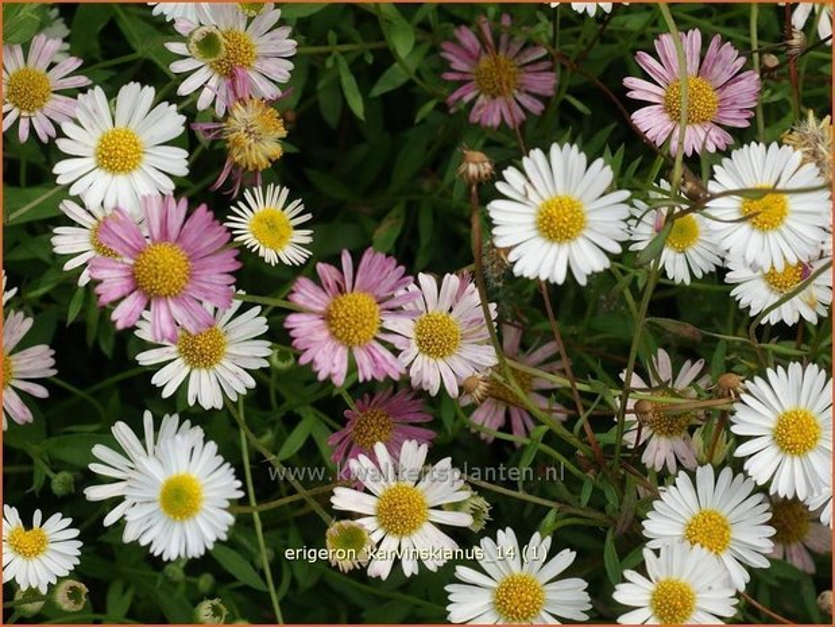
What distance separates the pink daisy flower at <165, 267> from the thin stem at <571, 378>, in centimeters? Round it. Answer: 6cm
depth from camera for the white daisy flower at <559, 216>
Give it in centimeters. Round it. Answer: 23cm
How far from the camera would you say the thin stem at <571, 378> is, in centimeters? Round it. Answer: 23cm
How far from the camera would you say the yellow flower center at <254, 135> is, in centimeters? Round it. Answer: 24cm
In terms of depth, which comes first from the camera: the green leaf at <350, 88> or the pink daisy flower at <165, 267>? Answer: The pink daisy flower
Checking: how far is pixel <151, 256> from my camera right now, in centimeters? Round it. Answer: 23cm
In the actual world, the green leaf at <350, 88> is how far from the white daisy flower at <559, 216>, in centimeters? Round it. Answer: 5cm
